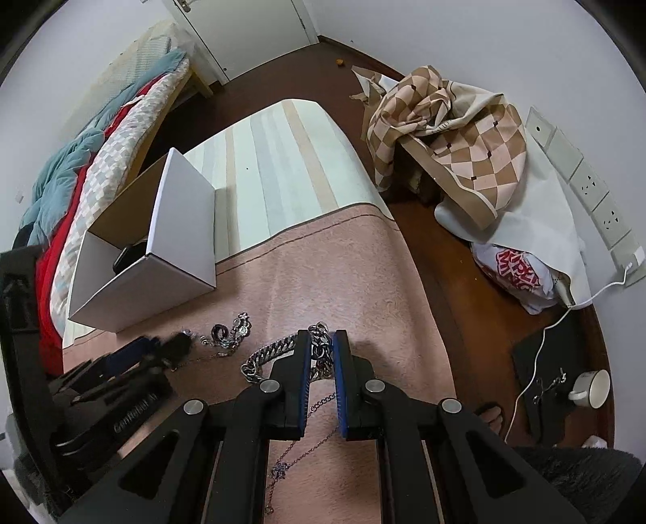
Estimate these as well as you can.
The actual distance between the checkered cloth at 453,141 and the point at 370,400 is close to 61.8 cm.
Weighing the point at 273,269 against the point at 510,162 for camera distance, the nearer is the point at 273,269.
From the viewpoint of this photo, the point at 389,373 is 13.2 cm away.
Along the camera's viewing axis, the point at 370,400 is 7.0 cm out.
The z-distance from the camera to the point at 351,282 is 15.9 cm.
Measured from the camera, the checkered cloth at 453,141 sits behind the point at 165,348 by 32.2 cm.
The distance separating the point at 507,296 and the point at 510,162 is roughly 31.6 cm.
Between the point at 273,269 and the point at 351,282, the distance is 5.8 cm.
